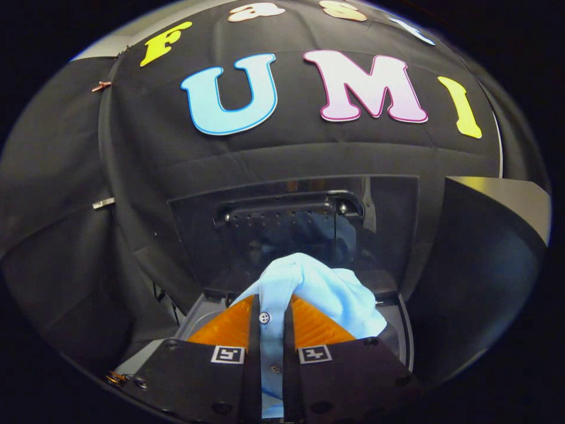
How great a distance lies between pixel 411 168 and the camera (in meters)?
0.478

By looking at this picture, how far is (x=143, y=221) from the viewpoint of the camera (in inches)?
27.47

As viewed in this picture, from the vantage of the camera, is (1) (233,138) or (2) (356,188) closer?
(2) (356,188)

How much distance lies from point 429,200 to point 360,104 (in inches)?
15.97

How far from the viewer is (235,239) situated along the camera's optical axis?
0.262 meters

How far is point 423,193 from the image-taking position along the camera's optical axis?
0.498m

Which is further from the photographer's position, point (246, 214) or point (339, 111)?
point (339, 111)

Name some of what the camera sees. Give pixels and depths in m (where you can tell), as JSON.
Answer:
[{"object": "light blue shirt", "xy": [316, 288]}, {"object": "washing machine", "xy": [401, 330], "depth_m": 0.186}]

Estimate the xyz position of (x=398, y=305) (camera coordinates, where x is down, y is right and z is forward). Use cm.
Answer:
(17.0, 19.1, 23.6)

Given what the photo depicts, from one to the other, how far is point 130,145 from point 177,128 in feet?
0.870

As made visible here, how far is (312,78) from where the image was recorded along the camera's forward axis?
1.385ft

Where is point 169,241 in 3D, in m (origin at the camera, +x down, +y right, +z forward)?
(0.146, -0.496, 0.734)

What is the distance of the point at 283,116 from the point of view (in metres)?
0.477

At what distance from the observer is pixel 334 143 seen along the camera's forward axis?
0.489m

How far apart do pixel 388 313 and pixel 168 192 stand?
0.750 meters

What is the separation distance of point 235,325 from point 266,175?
49.7cm

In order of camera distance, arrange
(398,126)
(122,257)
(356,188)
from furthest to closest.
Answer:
1. (122,257)
2. (398,126)
3. (356,188)

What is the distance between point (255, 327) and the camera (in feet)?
0.290
